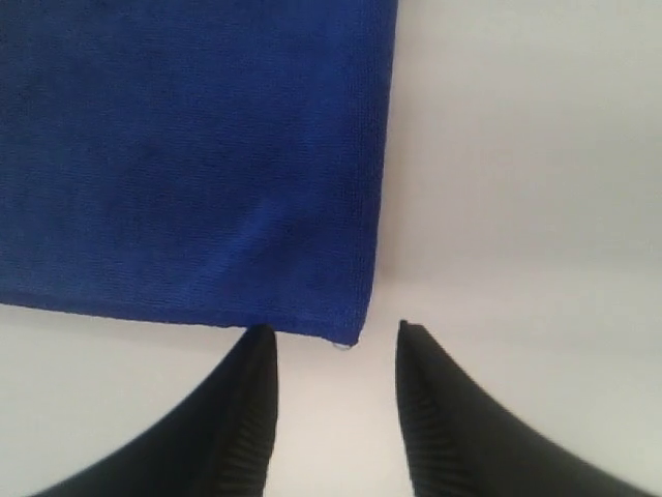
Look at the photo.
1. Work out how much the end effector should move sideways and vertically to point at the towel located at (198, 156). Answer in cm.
5.1 cm to the left, 2.9 cm up.
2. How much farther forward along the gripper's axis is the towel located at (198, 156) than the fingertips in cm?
8.7 cm.
